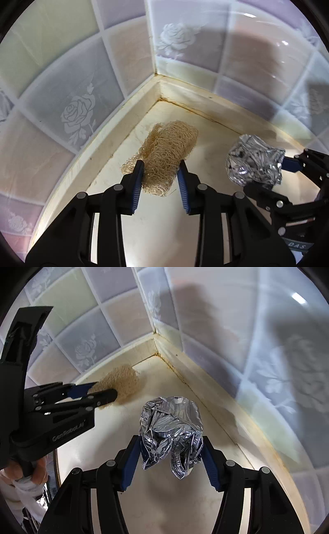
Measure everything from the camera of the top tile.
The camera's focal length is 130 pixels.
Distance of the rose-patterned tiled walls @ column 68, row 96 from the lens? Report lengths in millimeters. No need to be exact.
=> about 106 mm
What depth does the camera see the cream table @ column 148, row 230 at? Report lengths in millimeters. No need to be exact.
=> about 111 mm
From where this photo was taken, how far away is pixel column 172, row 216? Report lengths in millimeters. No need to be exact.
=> about 118 mm
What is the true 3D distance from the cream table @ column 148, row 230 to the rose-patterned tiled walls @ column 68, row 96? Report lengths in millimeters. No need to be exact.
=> about 172 mm
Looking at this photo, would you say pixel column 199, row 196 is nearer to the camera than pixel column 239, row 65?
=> yep
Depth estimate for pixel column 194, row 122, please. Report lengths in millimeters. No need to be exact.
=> about 175 mm
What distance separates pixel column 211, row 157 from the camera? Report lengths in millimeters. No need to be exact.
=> about 149 mm
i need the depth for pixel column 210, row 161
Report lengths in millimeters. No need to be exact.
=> about 147 mm
